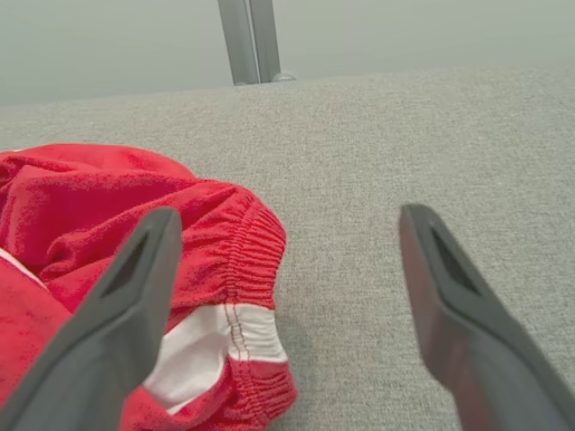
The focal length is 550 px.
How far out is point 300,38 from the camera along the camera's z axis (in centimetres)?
76.2

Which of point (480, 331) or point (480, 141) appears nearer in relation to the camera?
point (480, 331)

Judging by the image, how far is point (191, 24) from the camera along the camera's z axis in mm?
746

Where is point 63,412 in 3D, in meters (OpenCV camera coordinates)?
(-0.027, 0.024, 0.067)

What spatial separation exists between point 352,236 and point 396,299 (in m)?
0.046

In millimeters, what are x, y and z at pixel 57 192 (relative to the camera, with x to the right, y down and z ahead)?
(-97, -10, 230)

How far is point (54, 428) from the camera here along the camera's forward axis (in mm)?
65

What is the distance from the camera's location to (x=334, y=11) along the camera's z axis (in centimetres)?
73.8

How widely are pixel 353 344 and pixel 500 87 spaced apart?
27.2 cm

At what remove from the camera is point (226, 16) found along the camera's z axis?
2.432 feet

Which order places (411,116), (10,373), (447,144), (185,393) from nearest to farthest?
(185,393)
(10,373)
(447,144)
(411,116)

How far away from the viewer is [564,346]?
22.4 cm

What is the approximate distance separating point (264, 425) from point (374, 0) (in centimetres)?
65.4

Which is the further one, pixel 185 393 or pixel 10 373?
pixel 10 373

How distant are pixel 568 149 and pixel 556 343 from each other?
15.2 cm

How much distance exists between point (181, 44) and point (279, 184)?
0.517 m

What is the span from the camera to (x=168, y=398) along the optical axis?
18.6 centimetres

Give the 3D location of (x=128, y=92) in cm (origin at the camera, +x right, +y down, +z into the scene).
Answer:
(-23.7, -18.5, 80.7)

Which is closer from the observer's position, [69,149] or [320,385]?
[320,385]

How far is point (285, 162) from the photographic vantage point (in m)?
0.343

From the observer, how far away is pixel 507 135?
34.7 centimetres

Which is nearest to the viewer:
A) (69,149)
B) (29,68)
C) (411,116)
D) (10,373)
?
(10,373)

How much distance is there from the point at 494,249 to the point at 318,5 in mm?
558
